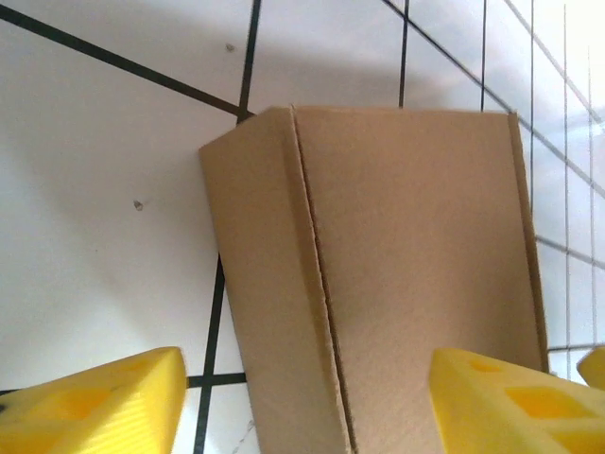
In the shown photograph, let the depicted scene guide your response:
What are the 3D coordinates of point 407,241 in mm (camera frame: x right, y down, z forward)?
(37, 4, 128)

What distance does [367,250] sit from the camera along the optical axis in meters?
0.115

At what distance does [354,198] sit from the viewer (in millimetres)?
113

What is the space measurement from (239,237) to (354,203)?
0.132 feet

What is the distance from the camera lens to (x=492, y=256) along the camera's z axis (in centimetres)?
16.6

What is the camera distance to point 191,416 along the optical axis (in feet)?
0.415

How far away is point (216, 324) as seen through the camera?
0.442ft

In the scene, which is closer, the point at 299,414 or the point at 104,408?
the point at 104,408

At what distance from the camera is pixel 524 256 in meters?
0.188

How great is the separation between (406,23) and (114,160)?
19.1cm

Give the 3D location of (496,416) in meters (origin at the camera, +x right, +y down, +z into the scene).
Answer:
(0.034, 0.033, 0.064)

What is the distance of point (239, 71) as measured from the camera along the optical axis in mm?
147

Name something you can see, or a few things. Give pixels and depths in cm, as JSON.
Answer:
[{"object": "box", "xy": [416, 246], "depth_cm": 13.1}]

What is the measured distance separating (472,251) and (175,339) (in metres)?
0.121

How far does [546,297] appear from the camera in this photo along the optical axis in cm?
34.9

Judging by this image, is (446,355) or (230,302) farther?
(230,302)

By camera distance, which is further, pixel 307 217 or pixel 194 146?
pixel 194 146
